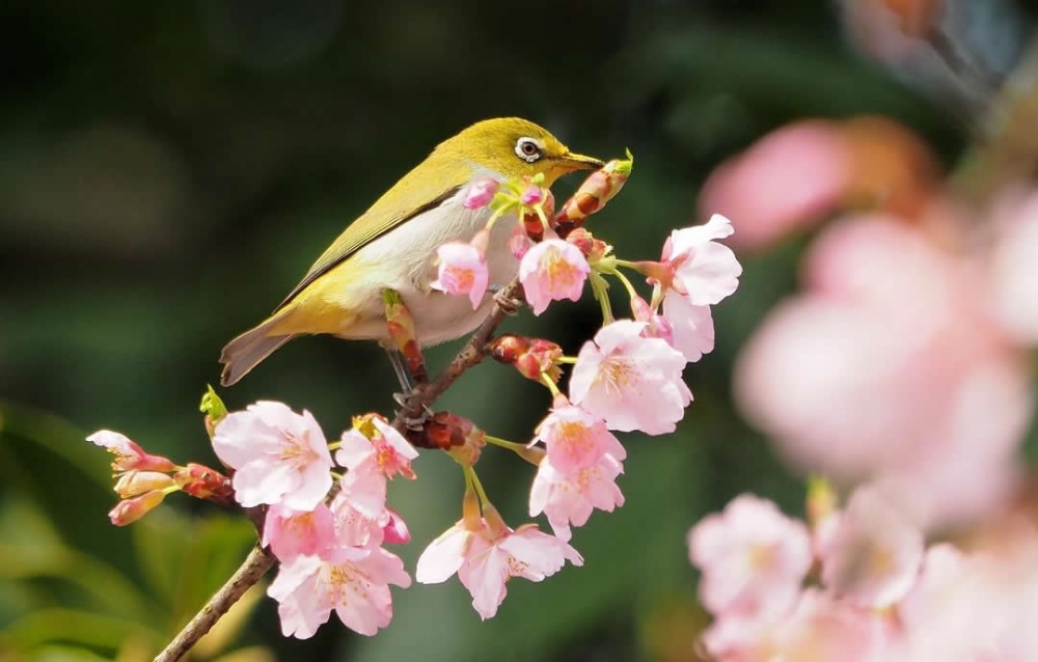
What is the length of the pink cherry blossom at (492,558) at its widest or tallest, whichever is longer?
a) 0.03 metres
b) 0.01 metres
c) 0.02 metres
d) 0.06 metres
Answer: a
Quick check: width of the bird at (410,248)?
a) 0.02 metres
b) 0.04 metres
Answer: b
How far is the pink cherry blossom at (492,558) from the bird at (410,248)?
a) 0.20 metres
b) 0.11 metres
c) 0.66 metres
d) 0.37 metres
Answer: b
